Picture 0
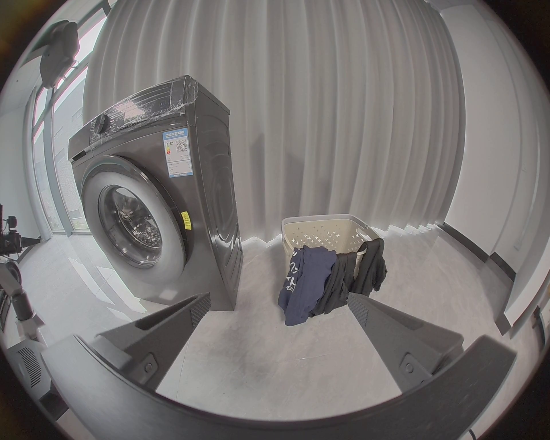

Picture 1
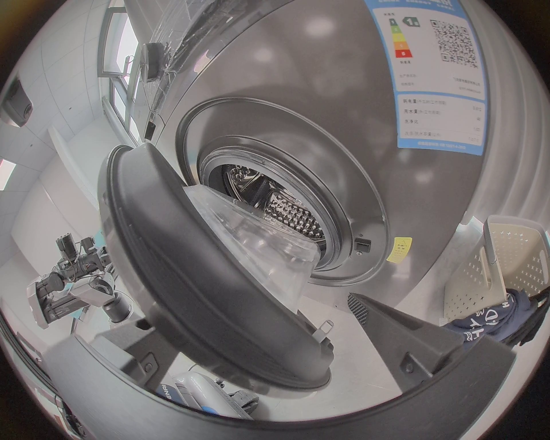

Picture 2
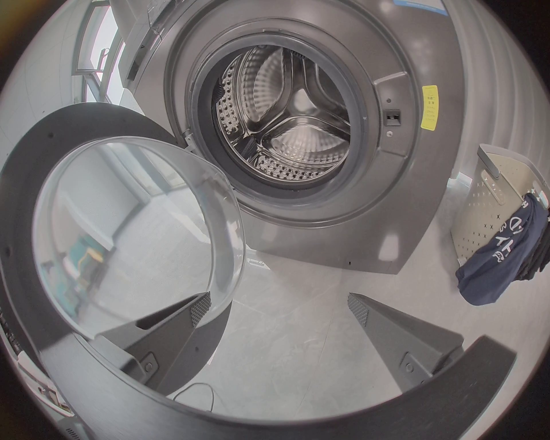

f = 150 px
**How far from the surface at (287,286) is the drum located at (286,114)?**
Approximately 0.610 meters.

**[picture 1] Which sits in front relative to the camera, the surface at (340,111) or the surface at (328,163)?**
The surface at (340,111).

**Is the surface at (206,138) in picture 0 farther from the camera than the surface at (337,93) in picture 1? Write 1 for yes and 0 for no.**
1

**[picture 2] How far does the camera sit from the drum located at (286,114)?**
Approximately 0.440 meters.

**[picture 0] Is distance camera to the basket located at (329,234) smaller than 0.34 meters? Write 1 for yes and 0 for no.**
0

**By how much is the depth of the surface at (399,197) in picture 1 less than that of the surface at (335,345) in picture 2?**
0.233 meters.

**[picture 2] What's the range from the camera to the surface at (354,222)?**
Approximately 0.286 meters.

